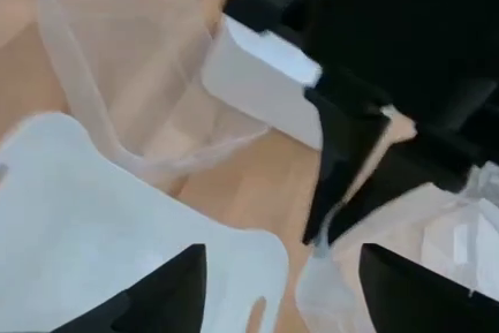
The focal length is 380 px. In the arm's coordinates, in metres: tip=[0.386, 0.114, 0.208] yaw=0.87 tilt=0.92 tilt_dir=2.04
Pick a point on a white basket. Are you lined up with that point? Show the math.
White basket: pixel (123, 31)
Spot straight below the gripper: (129, 331)
Gap right in the image: about -0.046 m
Gap up in the image: about 0.275 m
Image right, in the arm's axes = (cos(yaw), sin(yaw)) = (cos(0.87), sin(0.87)) = (0.645, 0.764)
Image up, in the arm's axes = (-sin(yaw), cos(yaw)) = (-0.764, 0.645)
Move = gap right * image right + gap up * image up = -0.046 * (0.645, 0.764) + 0.275 * (-0.764, 0.645) = (-0.240, 0.142) m
Goal = tip + move = (0.386, 0.114) + (-0.240, 0.142) = (0.146, 0.256) m
Length of the move = sqrt((-0.240)^2 + 0.142^2) = 0.279 m
Lined up (within 0.02 m)? 0.279 >= 0.02, so no
